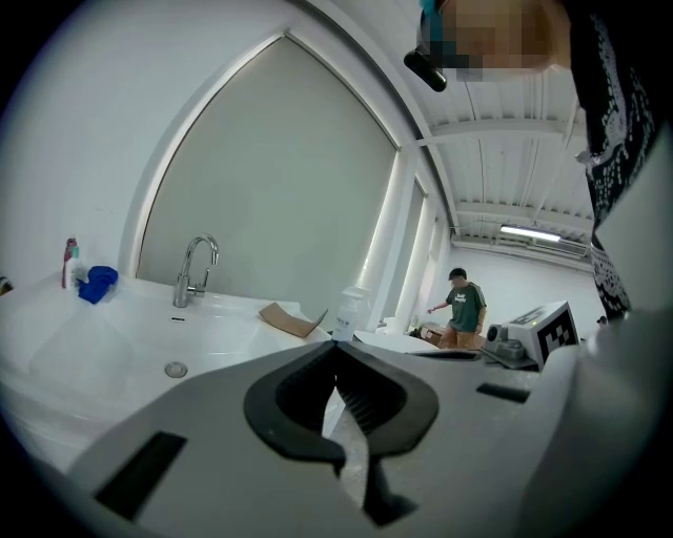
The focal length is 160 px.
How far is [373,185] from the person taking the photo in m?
1.360

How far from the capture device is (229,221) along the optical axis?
655 mm

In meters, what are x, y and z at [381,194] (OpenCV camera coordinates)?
(0.454, -0.723, 1.466)

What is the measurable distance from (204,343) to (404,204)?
5.842 ft

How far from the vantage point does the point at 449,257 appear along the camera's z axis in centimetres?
340.7

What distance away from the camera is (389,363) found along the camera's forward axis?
2.71 inches

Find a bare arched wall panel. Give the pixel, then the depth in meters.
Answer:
(274, 180), 0.763 meters

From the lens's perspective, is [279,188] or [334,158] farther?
[334,158]

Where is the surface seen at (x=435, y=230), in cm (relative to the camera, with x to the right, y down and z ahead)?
(202.0, -73.1, 282.7)

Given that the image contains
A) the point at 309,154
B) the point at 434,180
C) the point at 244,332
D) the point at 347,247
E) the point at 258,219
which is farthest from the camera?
the point at 434,180

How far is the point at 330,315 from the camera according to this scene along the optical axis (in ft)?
4.324

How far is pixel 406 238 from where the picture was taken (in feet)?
6.580

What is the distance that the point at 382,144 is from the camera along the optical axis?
1.332 m

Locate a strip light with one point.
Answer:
(536, 233)

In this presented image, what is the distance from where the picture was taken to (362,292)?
43.6 centimetres

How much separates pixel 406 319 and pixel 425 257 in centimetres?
100.0

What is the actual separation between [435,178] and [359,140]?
1680mm

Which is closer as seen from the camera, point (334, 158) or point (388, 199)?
point (334, 158)

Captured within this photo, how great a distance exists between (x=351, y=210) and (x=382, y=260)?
0.537 metres
